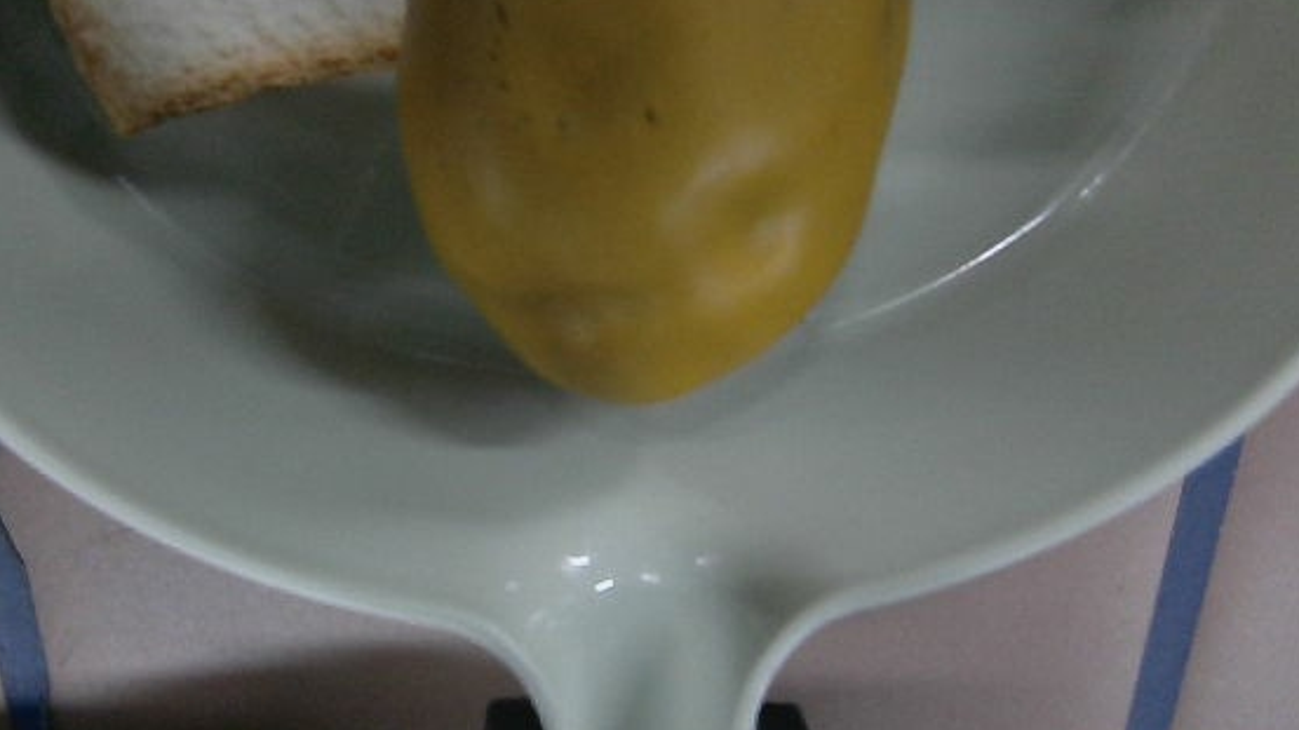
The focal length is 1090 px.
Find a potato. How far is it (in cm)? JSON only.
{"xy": [656, 97], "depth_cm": 11.7}
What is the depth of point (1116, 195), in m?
0.17
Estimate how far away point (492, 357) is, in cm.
18.6
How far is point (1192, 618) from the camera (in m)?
0.23
